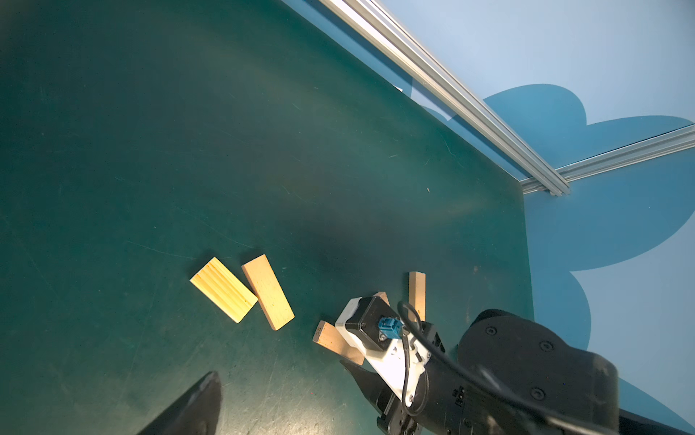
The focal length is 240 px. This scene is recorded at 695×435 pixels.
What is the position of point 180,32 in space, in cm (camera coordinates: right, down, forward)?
(-17.3, -21.1, 26.2)

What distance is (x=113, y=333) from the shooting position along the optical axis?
201 mm

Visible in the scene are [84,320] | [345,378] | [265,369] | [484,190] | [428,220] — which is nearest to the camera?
[84,320]

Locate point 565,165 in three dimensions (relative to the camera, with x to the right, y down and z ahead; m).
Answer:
(0.625, -0.199, 0.677)

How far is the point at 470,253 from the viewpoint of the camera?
53.4 centimetres

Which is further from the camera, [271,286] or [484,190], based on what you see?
[484,190]

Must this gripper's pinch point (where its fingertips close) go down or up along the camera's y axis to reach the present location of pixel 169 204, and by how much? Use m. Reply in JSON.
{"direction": "up", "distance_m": 0.085}

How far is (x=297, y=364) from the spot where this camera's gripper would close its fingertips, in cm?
21.4

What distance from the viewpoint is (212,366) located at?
238 mm

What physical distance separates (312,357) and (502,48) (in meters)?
0.53

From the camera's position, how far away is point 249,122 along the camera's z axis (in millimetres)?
291

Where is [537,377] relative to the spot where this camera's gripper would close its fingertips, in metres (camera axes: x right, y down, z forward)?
(0.105, 0.016, 0.035)

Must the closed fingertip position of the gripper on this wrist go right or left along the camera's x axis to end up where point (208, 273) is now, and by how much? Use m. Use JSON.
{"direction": "left", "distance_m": 0.128}

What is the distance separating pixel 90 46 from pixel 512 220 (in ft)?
2.78

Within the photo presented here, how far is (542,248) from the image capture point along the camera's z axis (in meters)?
0.72

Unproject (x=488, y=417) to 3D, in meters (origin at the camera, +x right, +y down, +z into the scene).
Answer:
(0.046, 0.051, 0.076)

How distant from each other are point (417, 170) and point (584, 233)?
55.4 cm

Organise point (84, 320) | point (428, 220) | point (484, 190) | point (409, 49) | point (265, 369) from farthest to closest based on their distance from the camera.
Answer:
point (484, 190) > point (428, 220) > point (409, 49) > point (265, 369) > point (84, 320)

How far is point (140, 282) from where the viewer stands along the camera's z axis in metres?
0.21

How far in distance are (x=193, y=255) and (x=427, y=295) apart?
0.36m

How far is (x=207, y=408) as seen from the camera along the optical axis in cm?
8.1

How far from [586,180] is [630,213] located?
122mm

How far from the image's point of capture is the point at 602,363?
0.12 metres

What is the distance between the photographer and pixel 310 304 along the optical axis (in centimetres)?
30.5

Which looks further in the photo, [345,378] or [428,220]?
[428,220]

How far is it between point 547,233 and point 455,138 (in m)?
0.42

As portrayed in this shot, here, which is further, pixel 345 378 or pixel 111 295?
pixel 345 378
